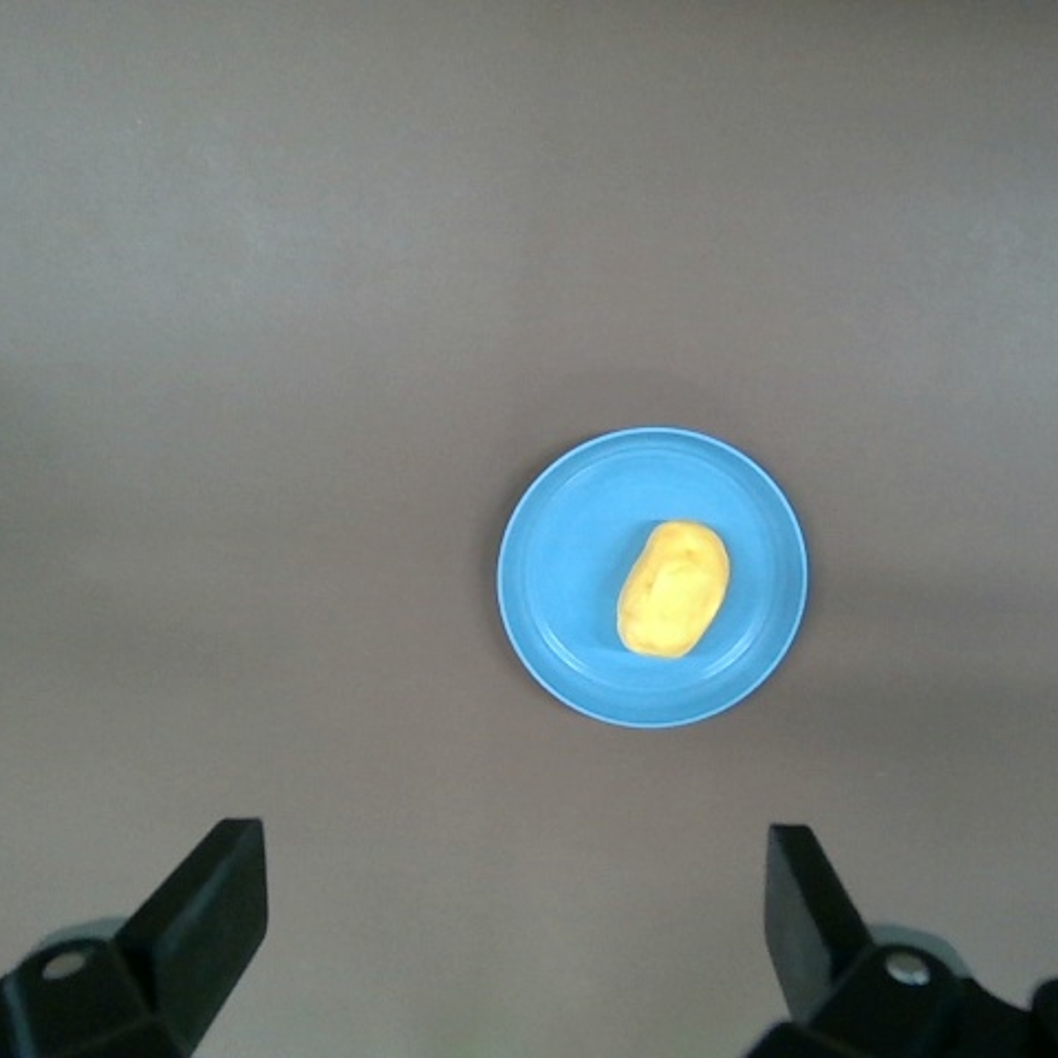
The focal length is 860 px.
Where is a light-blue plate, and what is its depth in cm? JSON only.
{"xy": [583, 523], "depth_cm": 55.9}
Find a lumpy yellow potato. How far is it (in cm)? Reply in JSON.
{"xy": [671, 600], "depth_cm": 52.0}
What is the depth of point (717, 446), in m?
0.539
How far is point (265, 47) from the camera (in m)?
0.512
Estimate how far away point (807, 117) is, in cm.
51.7
